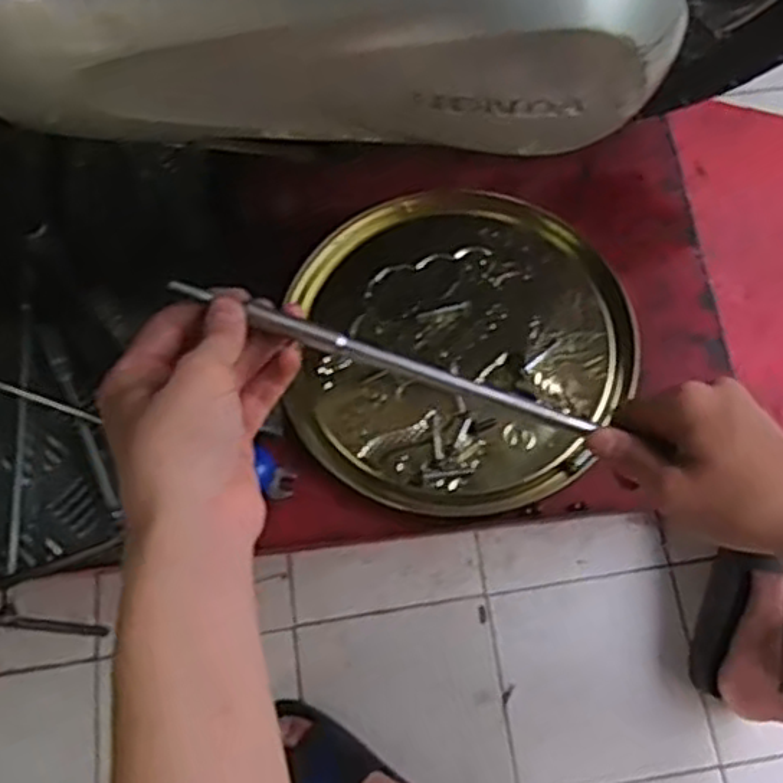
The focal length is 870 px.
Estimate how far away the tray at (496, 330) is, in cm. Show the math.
Edge pixels: (292, 386), (637, 384)
Physical span ≈ 25.9 cm
Apparent span = √((637 - 292)² + (386 - 384)²) = 345 px
Distance = focal length × physical span / apparent span = 870 × 25.9 / 345 = 65.3 cm
